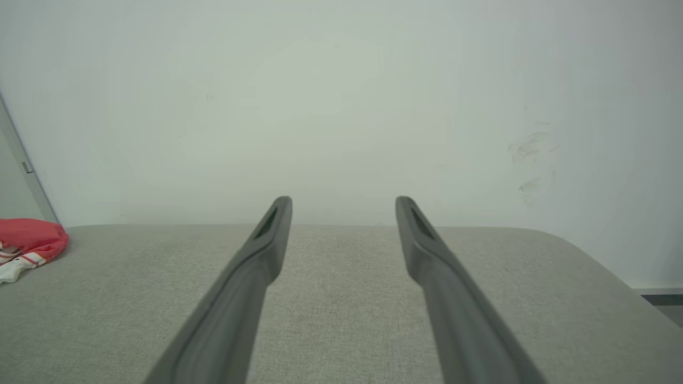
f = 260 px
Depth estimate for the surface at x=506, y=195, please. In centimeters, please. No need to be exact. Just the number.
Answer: 62
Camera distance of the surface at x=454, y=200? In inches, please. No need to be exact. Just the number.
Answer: 25
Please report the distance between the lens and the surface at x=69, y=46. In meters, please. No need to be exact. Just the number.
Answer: 0.60
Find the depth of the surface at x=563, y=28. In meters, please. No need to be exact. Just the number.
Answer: 0.50
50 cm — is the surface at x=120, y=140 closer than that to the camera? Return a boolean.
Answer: False
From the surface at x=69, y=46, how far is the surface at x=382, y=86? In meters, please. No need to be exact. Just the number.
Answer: 0.78
